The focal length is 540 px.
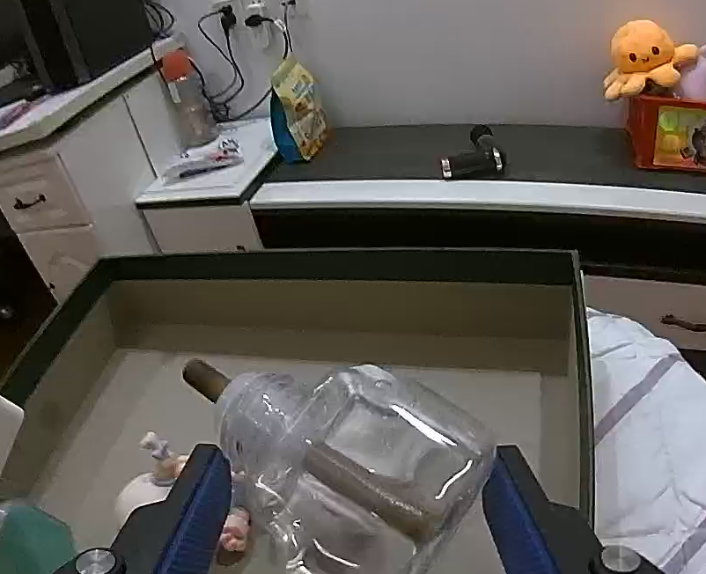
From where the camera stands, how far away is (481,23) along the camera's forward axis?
1.071 m

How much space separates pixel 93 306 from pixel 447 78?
3.514 feet

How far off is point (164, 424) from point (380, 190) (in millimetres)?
825

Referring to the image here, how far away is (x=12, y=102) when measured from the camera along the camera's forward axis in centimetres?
125.1

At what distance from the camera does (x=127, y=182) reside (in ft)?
3.785

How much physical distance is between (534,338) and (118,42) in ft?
4.093

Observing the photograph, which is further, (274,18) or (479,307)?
(274,18)

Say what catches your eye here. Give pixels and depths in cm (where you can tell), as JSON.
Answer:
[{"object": "tray", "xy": [346, 268], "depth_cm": 27.1}, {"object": "dumbbell", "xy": [474, 158], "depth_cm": 100.7}, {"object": "small doll", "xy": [237, 533]}, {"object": "low black-and-white cabinet", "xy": [539, 198], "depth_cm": 92.3}, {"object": "brown cylinder", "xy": [209, 377]}, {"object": "clear glass bottle", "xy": [364, 483]}]

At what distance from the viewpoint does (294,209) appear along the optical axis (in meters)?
1.084

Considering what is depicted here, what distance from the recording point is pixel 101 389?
0.297m

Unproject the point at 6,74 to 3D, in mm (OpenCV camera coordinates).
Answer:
(-1116, -709, 1406)

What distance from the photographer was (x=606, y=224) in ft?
2.913

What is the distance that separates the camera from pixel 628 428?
0.214m

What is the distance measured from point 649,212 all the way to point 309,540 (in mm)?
923

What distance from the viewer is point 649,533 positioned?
174 millimetres

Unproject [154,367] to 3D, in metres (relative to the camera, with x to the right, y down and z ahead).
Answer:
(-0.118, 0.047, 0.306)

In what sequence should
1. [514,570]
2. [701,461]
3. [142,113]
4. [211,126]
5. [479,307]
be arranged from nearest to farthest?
[514,570]
[701,461]
[479,307]
[142,113]
[211,126]

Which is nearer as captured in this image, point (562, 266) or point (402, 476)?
point (402, 476)
